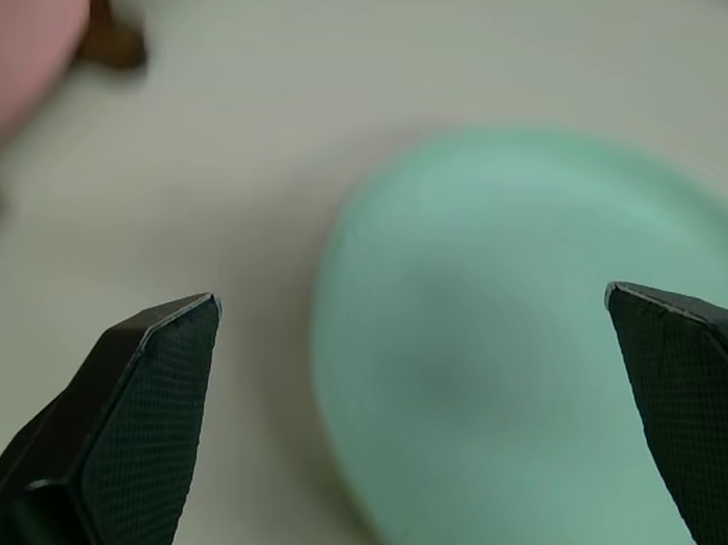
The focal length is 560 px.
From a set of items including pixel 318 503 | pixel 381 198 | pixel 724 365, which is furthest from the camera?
pixel 381 198

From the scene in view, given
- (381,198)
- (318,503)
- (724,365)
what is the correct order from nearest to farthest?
(724,365)
(318,503)
(381,198)

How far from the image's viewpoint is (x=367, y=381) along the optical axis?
16.7 cm

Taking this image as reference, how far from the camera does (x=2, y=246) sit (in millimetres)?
172

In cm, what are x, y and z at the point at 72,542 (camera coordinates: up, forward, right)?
(-2.9, 5.8, -3.1)

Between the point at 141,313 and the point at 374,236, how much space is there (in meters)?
0.119

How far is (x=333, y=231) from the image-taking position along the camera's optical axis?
200 mm

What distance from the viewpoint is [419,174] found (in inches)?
8.12

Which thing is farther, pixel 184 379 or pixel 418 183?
pixel 418 183

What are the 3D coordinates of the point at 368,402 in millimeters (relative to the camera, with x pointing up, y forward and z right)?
(-38, 163, 1)

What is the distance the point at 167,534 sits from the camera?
0.076m

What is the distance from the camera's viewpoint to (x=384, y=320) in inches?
7.06

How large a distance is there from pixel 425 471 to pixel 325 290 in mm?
65

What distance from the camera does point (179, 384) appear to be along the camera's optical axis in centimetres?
8.3

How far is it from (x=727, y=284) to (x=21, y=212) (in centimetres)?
26.2

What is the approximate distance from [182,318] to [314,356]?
88mm

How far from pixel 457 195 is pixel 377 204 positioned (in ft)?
0.100

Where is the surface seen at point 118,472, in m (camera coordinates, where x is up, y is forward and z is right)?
(-0.023, 0.064, -0.028)

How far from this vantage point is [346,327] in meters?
0.176

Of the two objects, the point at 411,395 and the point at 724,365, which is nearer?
the point at 724,365

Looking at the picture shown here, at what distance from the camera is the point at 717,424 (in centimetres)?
7.1

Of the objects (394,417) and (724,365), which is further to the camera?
(394,417)

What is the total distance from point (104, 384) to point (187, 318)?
0.022 metres
